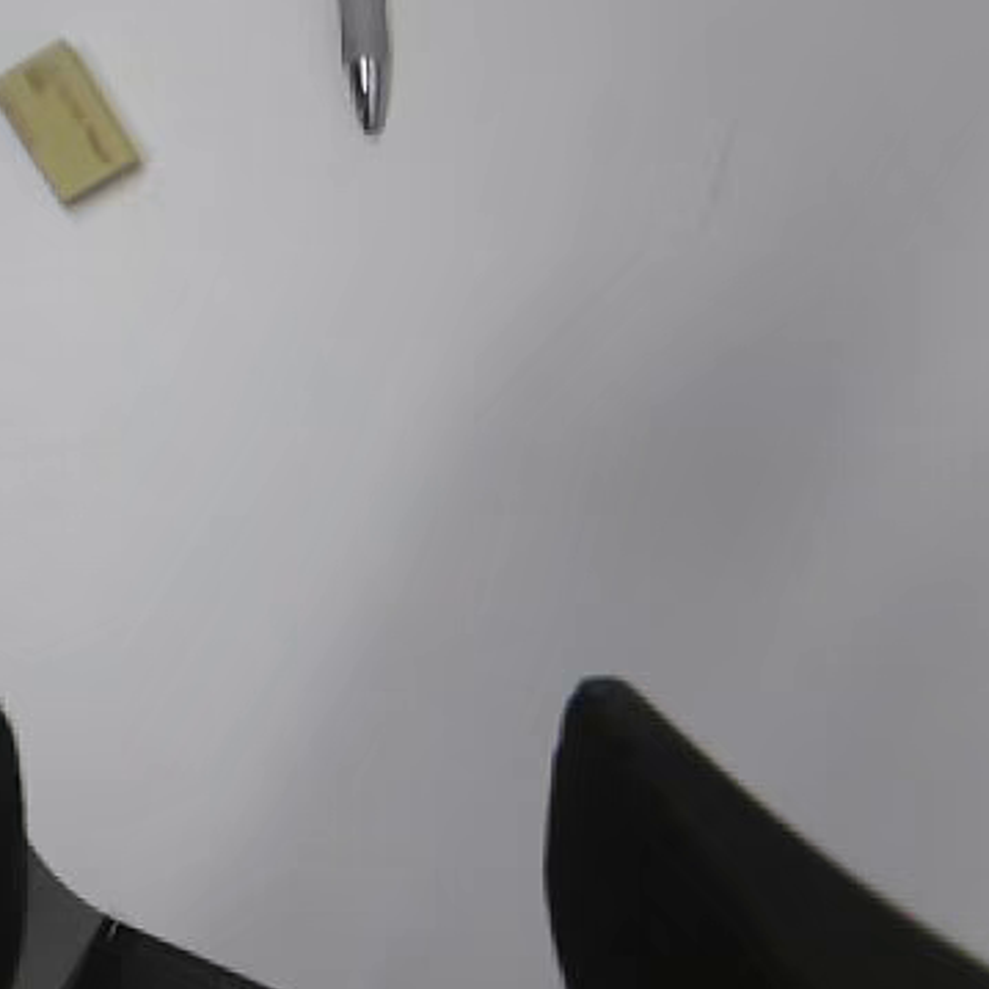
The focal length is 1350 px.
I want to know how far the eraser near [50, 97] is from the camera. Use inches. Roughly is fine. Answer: The depth is 12 in.
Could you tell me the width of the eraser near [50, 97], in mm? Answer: About 21 mm across.
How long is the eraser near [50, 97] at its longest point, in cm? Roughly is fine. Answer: It's 3 cm long.
